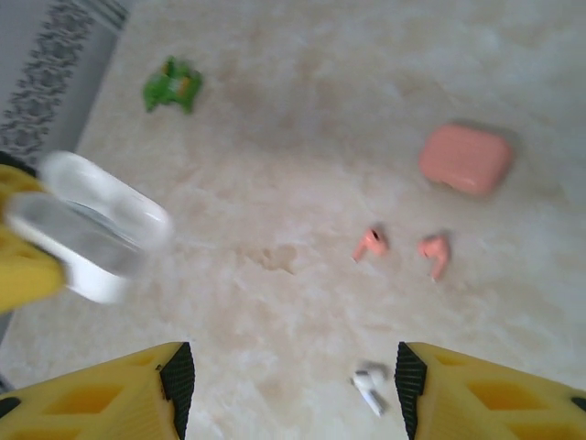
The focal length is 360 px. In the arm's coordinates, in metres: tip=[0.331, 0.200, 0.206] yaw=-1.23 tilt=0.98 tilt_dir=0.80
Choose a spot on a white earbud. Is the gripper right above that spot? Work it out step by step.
White earbud: at (369, 385)
Where the gripper would land: (448, 366)
Offset right in the image ≈ -0.054 m
Offset up in the image ≈ -0.012 m
Image right, in the arm's axes = (cos(yaw), sin(yaw)) = (cos(-1.23), sin(-1.23)) = (0.334, -0.942)
Image up, in the arm's axes = (-sin(yaw), cos(yaw)) = (0.942, 0.334)
Move = offset right * image right + offset up * image up = -0.054 * (0.334, -0.942) + (-0.012) * (0.942, 0.334) = (-0.029, 0.047) m
Target = tip + move = (0.331, 0.200) + (-0.029, 0.047) = (0.302, 0.247) m
Length of the move = sqrt((-0.029)^2 + 0.047^2) = 0.055 m
Lined up (within 0.02 m)? 0.055 >= 0.02, so no
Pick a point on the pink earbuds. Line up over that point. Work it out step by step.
Pink earbuds: at (369, 243)
Where the gripper would land: (448, 366)
Offset right in the image ≈ -0.043 m
Offset up in the image ≈ 0.092 m
Image right, in the arm's axes = (cos(yaw), sin(yaw)) = (cos(-1.23), sin(-1.23)) = (0.334, -0.942)
Image up, in the arm's axes = (-sin(yaw), cos(yaw)) = (0.942, 0.334)
Move = offset right * image right + offset up * image up = -0.043 * (0.334, -0.942) + 0.092 * (0.942, 0.334) = (0.072, 0.071) m
Target = tip + move = (0.331, 0.200) + (0.072, 0.071) = (0.403, 0.271) m
Length of the move = sqrt(0.072^2 + 0.071^2) = 0.101 m
Lined up before the move (within 0.02 m)? 0.101 >= 0.02, so no
